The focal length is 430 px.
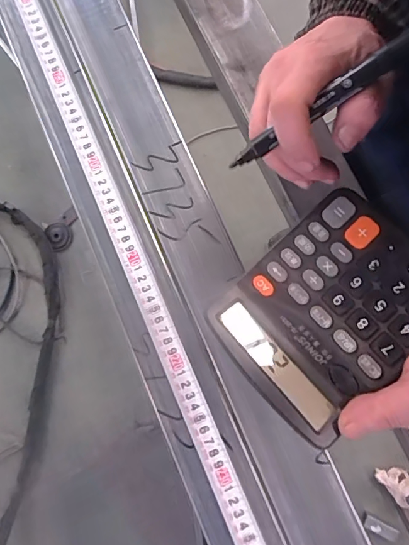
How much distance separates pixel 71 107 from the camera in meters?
0.41

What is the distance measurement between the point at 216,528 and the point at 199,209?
10.45 inches

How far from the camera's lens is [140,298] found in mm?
397

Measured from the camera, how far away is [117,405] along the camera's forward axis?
1.28m

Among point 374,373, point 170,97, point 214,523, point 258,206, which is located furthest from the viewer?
point 170,97

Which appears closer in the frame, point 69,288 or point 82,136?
point 82,136

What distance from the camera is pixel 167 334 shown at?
0.39m

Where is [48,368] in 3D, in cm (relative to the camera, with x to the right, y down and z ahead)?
(-44.2, 26.3, 129.3)

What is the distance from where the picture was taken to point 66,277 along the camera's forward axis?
1311 mm

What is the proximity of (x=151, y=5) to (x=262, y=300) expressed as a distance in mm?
1336

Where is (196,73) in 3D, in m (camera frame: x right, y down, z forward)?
(-0.029, -0.650, 1.338)

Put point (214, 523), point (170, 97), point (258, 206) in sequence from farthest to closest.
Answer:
1. point (170, 97)
2. point (258, 206)
3. point (214, 523)

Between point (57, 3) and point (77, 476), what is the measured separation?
1212mm

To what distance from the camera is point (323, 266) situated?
0.993ft

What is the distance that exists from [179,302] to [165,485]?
1040 mm

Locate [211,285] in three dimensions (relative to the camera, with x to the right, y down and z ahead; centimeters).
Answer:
(0.6, 1.0, 39.3)

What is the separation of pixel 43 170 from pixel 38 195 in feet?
0.30

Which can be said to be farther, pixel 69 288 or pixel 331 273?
pixel 69 288

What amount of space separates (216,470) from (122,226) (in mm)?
224

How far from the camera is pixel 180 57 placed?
1.31m

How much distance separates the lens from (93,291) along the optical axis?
1.32m

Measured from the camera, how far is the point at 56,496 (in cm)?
128.0

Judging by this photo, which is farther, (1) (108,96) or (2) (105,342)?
(2) (105,342)
